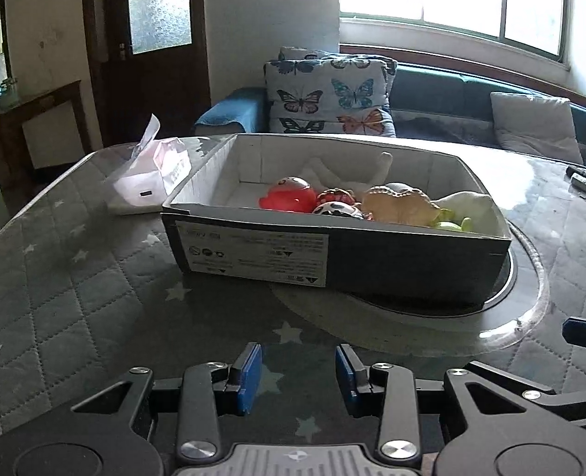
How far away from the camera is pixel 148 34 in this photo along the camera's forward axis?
2.009m

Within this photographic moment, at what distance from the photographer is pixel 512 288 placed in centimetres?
28.5

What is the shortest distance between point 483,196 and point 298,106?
1.439 m

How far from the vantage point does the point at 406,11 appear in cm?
214.3

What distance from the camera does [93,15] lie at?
1.621 m

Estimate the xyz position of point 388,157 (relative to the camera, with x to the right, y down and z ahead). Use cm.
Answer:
(10.5, -9.1, 36.5)

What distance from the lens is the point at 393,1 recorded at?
2113 mm

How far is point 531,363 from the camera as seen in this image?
0.207 metres

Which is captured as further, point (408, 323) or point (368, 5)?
point (368, 5)

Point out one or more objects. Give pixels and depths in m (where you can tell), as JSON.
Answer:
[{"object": "quilted table cover", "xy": [65, 290], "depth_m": 0.291}, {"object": "beige textured toy", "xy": [398, 205], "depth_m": 0.296}, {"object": "dark cardboard box", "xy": [412, 257], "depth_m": 0.246}, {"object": "black-and-white ball", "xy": [336, 210]}, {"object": "red round toy", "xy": [289, 197], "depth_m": 0.327}, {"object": "tissue pack", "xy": [153, 174], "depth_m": 0.376}]

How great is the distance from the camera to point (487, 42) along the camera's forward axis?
2033mm

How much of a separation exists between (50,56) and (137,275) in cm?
248.6

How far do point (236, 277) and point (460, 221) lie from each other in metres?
0.218

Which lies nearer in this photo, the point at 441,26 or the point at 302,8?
the point at 302,8

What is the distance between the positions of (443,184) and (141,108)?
2.334 m

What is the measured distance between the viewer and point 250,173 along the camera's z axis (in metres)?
0.437

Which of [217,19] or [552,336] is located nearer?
[552,336]

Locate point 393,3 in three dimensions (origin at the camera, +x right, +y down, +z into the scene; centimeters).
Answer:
(75.4, -182.6, 212.5)
